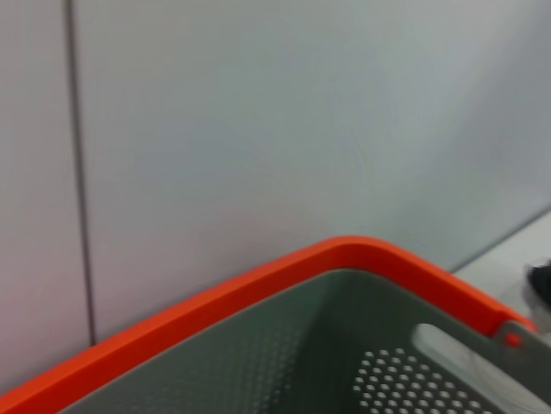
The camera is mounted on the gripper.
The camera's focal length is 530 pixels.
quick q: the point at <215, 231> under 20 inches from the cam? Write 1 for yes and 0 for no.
1
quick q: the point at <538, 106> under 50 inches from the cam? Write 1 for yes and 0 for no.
1
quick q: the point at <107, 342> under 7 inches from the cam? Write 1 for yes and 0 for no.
0
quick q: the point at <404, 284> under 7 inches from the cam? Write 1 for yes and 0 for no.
0
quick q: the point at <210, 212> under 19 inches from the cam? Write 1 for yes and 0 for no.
1
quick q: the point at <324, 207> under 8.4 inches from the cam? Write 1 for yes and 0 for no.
0
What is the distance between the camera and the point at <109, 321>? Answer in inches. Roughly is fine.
The camera is 13 inches from the point at <109, 321>.
